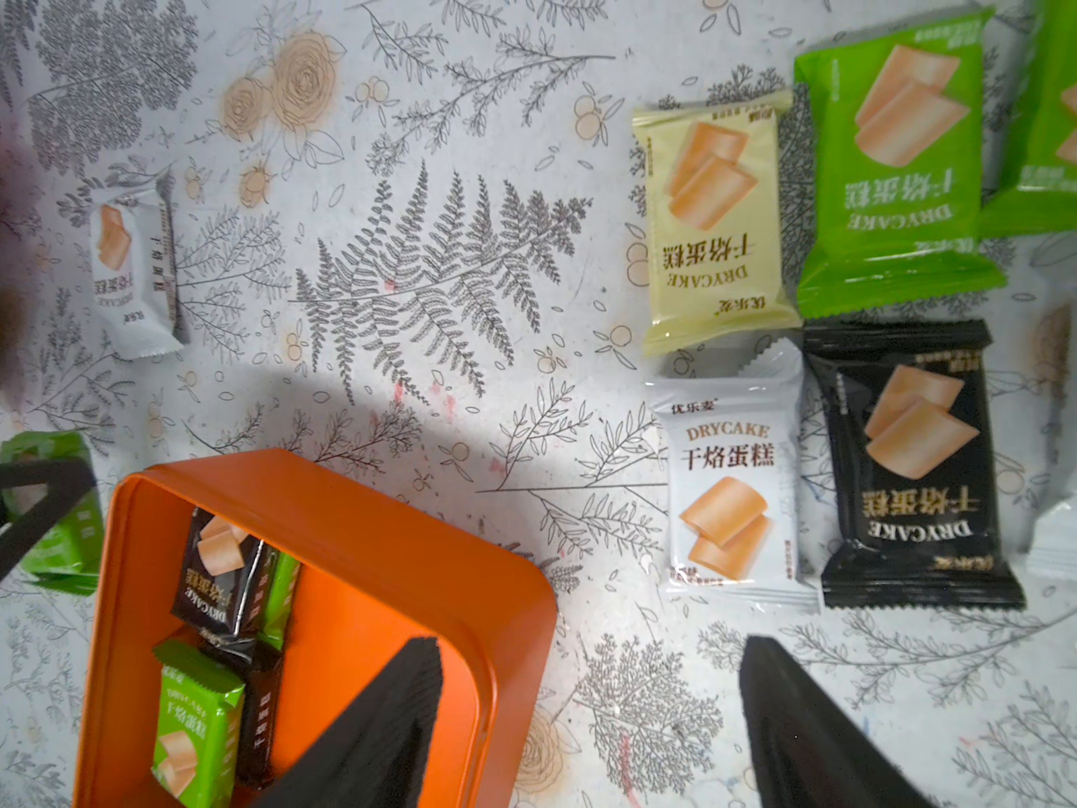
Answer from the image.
[INFO] the white packet at (x=132, y=248) to the pale yellow packet at (x=711, y=147) dist: 29.4 cm.
[INFO] the white packet at (x=132, y=248) grip opening: 4.3 cm.
